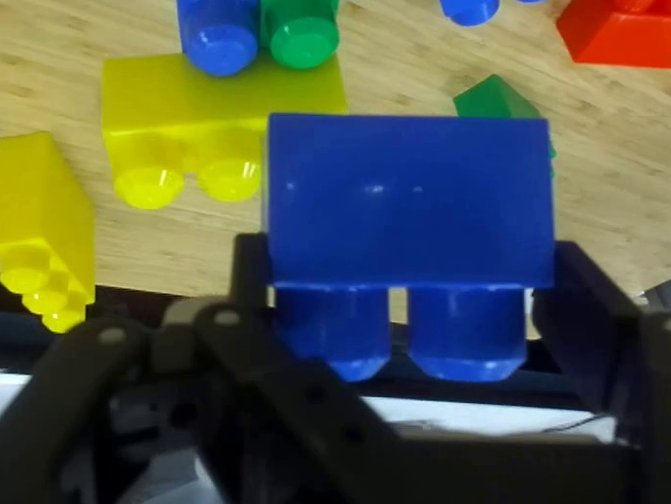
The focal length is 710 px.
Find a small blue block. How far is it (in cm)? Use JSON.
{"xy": [406, 206], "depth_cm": 15.1}
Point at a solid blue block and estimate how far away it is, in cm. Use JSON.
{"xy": [466, 323], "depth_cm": 15.5}
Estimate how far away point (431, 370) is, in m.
0.159
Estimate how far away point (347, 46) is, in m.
0.406
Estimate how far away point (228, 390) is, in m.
0.108
